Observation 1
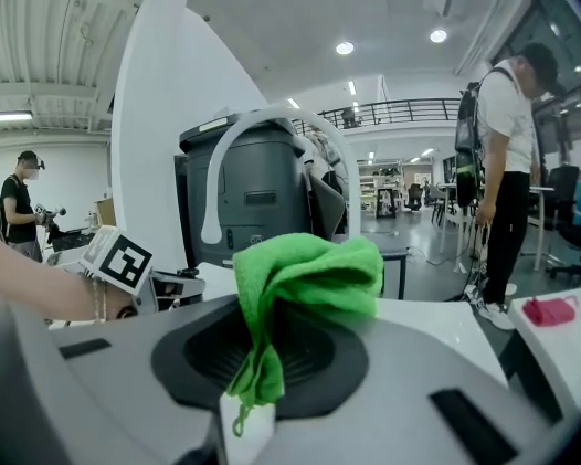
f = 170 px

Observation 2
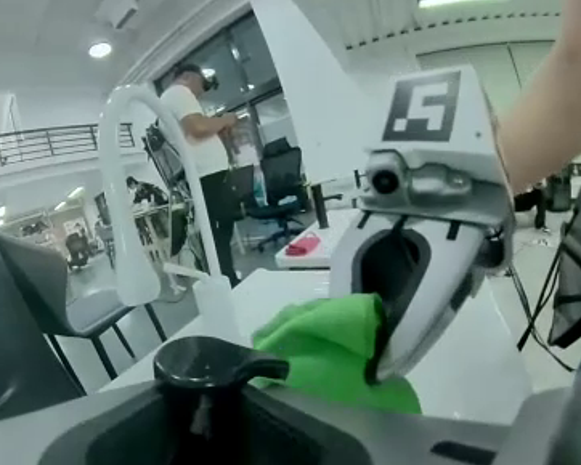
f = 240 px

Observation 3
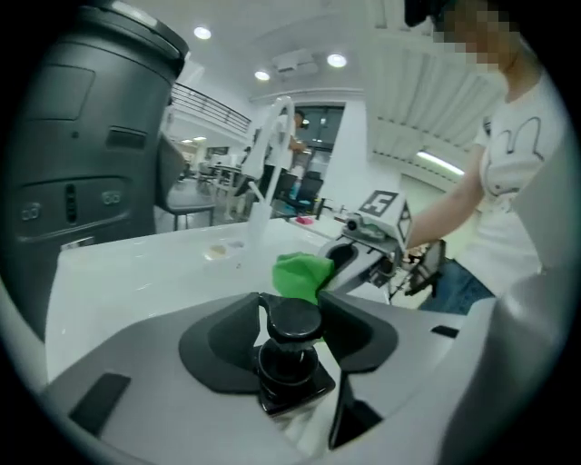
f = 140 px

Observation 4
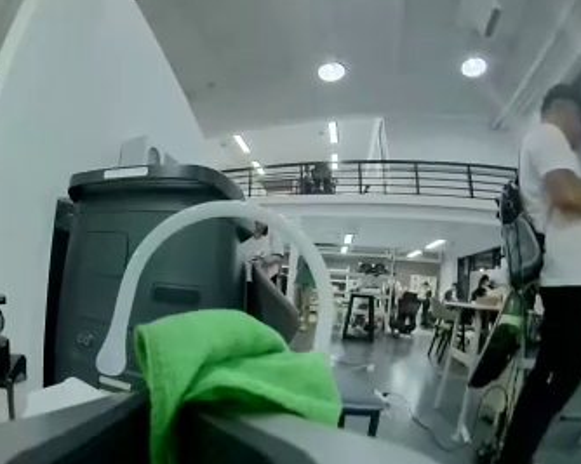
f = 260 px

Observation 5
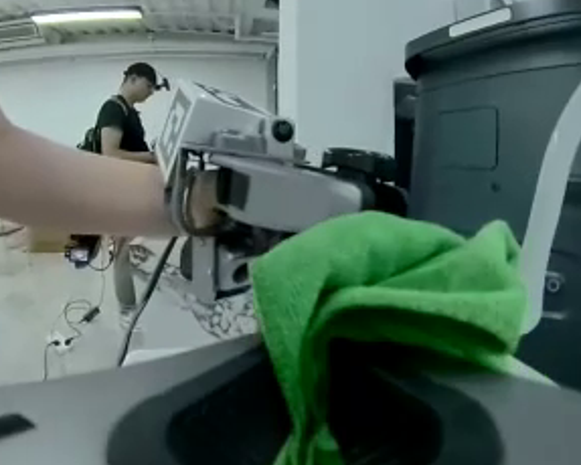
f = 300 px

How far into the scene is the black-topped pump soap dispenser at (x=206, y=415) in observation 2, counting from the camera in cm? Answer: 7.2 cm or so.
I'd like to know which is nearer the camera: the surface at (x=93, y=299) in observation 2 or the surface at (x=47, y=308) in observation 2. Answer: The surface at (x=47, y=308) in observation 2 sits closer.
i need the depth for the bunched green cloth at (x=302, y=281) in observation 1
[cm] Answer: It's roughly 9.9 cm from the lens.
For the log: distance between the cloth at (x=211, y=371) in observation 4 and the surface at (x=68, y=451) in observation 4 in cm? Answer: Looks like 5.5 cm.
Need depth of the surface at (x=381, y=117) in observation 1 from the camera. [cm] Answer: That's 419.3 cm.
